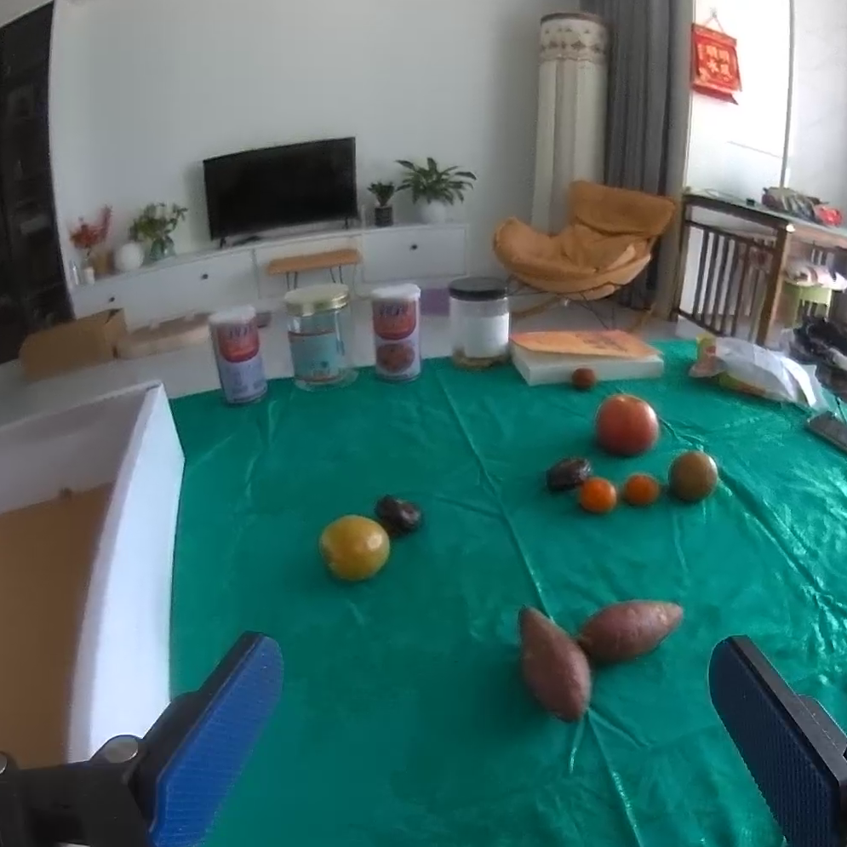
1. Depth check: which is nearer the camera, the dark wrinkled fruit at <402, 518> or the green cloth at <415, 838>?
The green cloth is the nearer one.
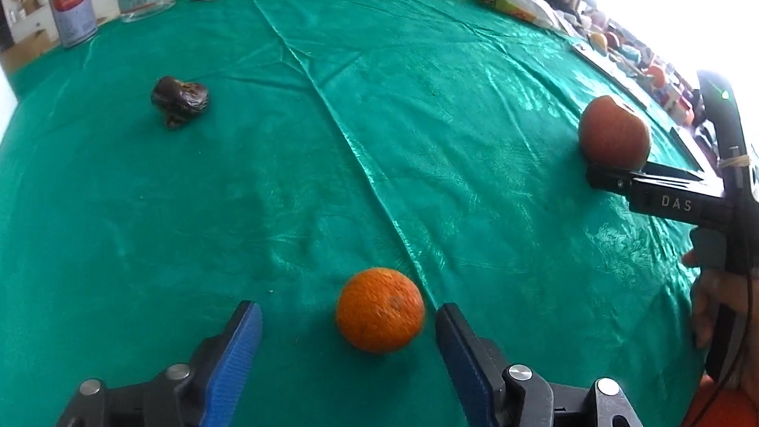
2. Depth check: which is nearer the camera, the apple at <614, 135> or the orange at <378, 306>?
The orange is the nearer one.
